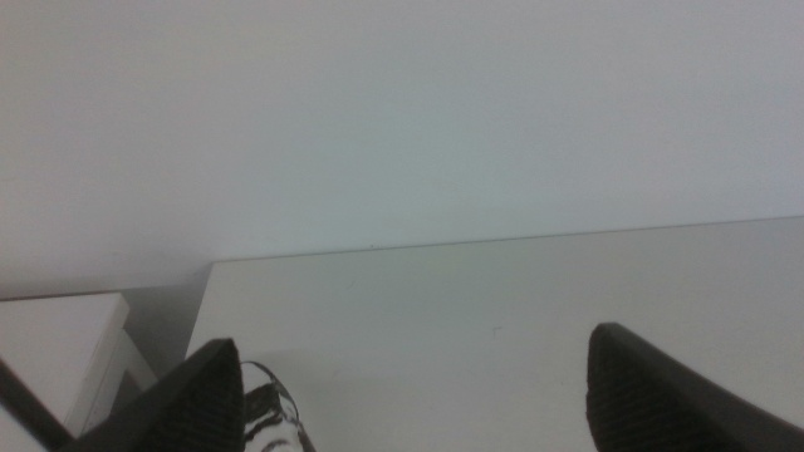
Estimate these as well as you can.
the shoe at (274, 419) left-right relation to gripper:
left
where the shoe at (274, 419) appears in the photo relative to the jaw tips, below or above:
below
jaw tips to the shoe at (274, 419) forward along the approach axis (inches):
9
